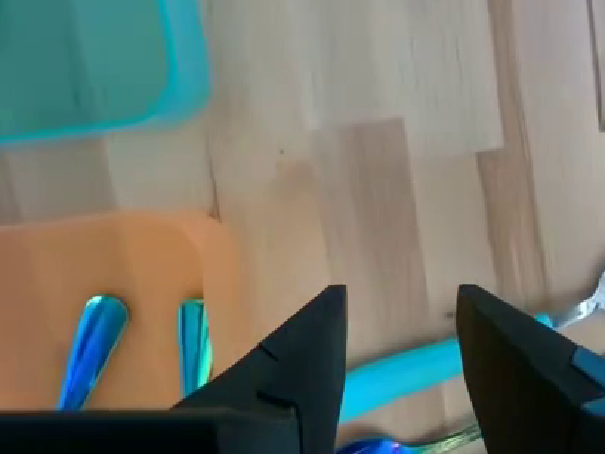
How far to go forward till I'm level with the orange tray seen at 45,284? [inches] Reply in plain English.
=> The orange tray seen at 45,284 is 4.0 inches ahead.
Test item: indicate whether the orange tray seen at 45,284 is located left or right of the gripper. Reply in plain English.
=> That's left.
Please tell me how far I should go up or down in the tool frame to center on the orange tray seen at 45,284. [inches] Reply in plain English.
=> The gripper should go 1.8 inches down.
